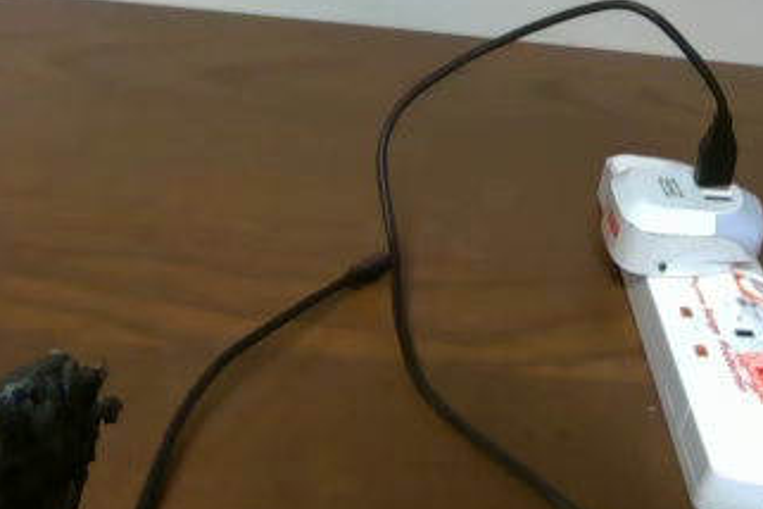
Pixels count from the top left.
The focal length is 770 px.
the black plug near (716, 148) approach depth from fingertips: 25 centimetres.
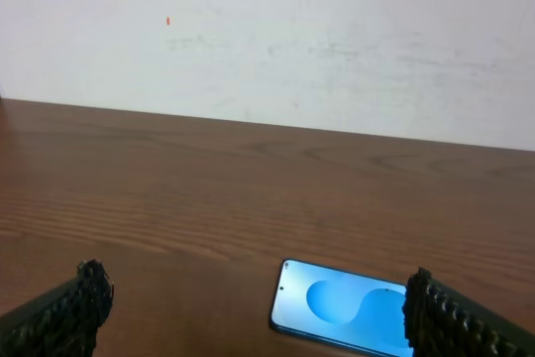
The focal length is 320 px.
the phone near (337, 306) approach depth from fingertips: 13 centimetres.
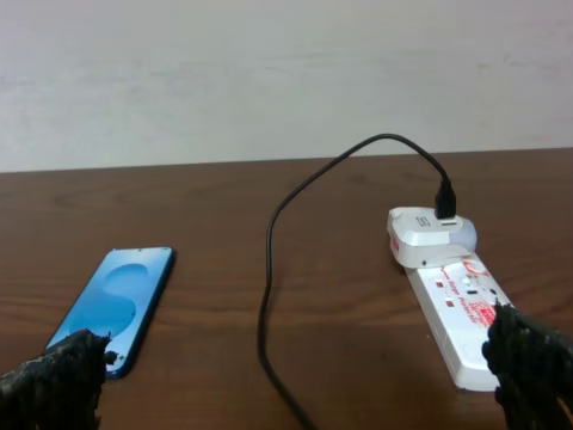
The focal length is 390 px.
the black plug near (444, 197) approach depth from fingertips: 25 centimetres.
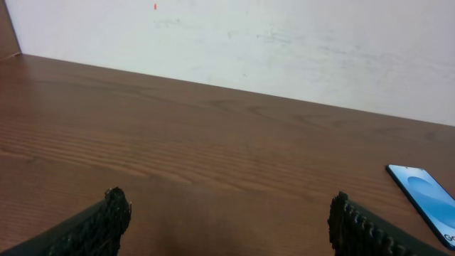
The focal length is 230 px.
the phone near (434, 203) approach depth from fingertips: 19 centimetres.
